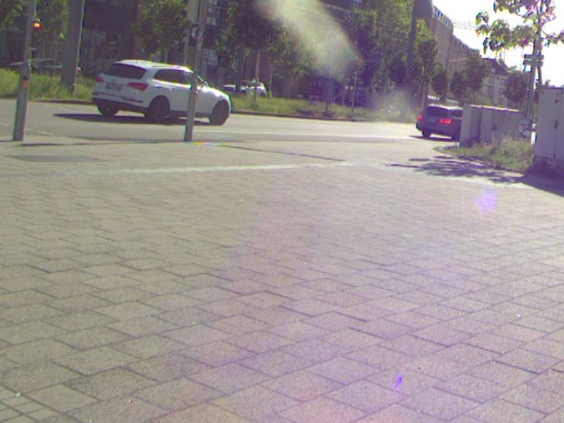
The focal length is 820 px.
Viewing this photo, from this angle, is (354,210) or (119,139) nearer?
(354,210)

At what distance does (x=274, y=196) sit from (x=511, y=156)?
13478 mm

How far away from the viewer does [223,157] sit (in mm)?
15484

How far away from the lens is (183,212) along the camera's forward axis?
29.2 ft

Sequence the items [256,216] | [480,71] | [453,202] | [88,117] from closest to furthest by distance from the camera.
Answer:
[256,216], [453,202], [88,117], [480,71]

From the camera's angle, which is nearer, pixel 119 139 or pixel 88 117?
pixel 119 139

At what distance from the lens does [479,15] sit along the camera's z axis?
76.8 feet

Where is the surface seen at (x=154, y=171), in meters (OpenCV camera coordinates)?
(-1.71, -0.56, 12.41)

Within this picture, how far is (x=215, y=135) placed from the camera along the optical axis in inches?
931

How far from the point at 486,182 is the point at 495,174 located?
1.95m

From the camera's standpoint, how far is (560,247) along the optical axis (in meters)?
8.20

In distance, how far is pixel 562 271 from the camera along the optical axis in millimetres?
7025

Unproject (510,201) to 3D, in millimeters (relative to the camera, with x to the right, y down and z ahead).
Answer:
(3414, -109, 12122)

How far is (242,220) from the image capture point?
339 inches

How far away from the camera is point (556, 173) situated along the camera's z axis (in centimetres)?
1654

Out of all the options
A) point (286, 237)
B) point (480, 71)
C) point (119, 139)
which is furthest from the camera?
point (480, 71)

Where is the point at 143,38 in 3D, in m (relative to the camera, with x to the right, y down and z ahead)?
(-10.75, -13.49, 70.43)

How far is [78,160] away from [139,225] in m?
5.67

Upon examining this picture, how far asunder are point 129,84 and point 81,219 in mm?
15944

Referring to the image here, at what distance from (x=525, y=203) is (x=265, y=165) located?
191 inches

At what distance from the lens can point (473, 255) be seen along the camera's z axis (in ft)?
24.5

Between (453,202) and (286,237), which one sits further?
(453,202)

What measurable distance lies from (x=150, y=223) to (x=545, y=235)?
13.7 ft
